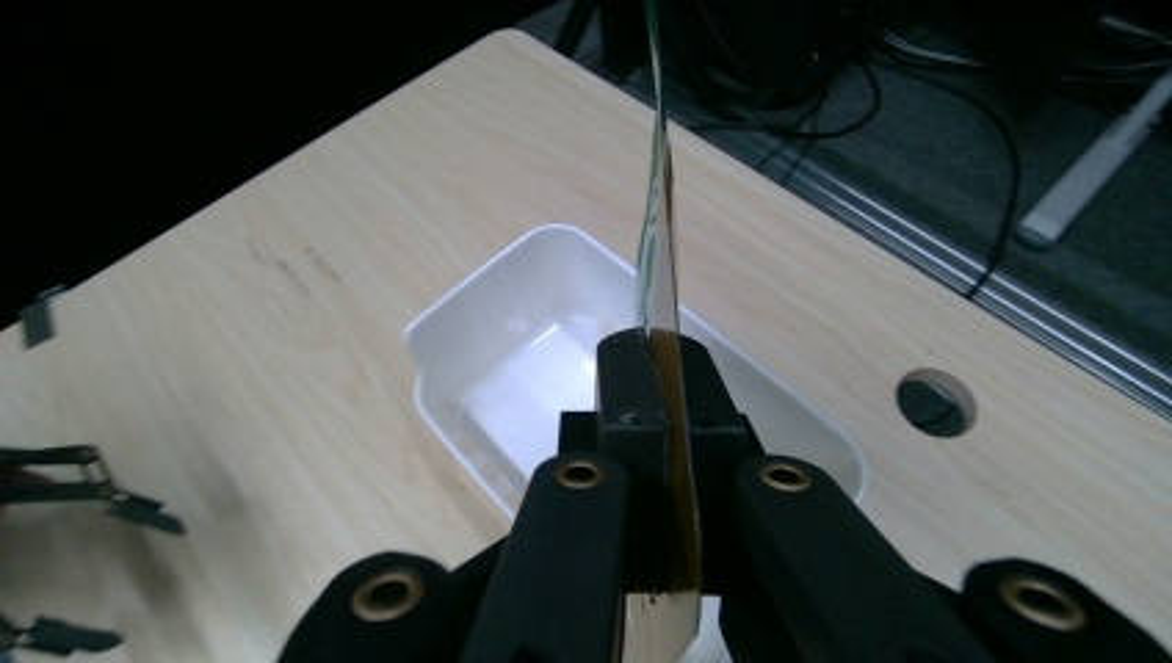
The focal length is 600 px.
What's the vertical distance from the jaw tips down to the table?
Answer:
I'd estimate 276 millimetres.
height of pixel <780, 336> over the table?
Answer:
It's 0 millimetres up.
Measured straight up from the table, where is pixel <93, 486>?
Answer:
It's 75 millimetres up.
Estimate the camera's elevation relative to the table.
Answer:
It's 377 millimetres up.
